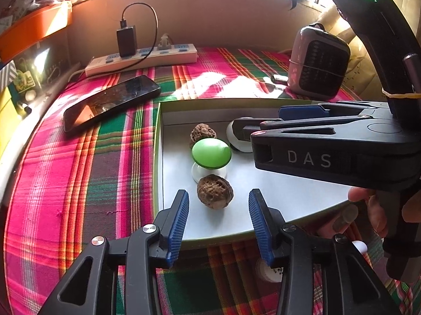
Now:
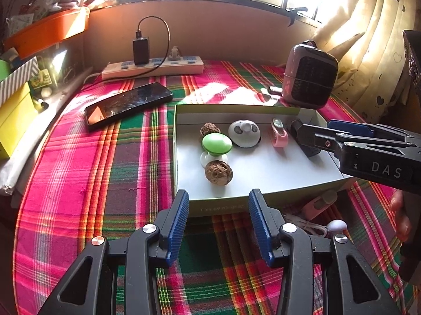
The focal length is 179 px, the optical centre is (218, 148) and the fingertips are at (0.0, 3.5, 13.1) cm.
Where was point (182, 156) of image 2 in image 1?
[170, 166]
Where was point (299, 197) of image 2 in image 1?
[315, 218]
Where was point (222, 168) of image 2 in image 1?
[218, 189]
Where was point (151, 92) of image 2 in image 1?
[136, 86]
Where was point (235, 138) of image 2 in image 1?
[234, 141]
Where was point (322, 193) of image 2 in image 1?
[341, 210]
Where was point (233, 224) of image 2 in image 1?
[234, 256]
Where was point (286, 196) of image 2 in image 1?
[302, 220]
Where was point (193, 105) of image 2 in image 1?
[181, 102]
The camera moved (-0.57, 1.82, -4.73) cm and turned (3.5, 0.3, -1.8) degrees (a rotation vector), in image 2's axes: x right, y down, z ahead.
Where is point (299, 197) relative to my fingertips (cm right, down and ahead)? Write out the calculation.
In image 1: (315, 218)
Lens distortion: too large to triangulate
Depth by eye: about 17.8 cm
Right of the camera: about 9.0 cm
Down from the camera: about 5.5 cm
From the fingertips = (right, down, depth) - fingertips = (9.0, 5.5, 17.8) - (0.0, 3.5, 13.1) = (9.0, 2.0, 4.7) cm
Between the fingers? no
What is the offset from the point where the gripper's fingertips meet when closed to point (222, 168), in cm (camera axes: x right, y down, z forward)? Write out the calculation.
In image 1: (218, 189)
Lens distortion: small
Corrected for the turn = (218, 189) rotated by (-3.5, -0.3, 1.8) degrees = (216, 201)
Disparity in y = 201 - 168 = 33 px
Pixels from centre = 201 - 148 = 53 px
Depth = (focal length * move down - pixels from centre * move ahead) / disparity = (179 * 1.82 - 53 * (-4.73)) / 33 = (325.78 - (-250.69)) / 33 = 576.47 / 33 = 17.5 cm
Right of the camera = (x - centre x) * depth / focal length = (222 - 218) * 17.5 / 179 = 0.4 cm
Down from the camera = (y - centre y) * depth / focal length = (168 - 148) * 17.5 / 179 = 2.0 cm
From the fingertips = (right, down, depth) - fingertips = (0.4, 2.0, 17.5) - (0.0, 3.5, 13.1) = (0.4, -1.5, 4.4) cm
Between the fingers? no
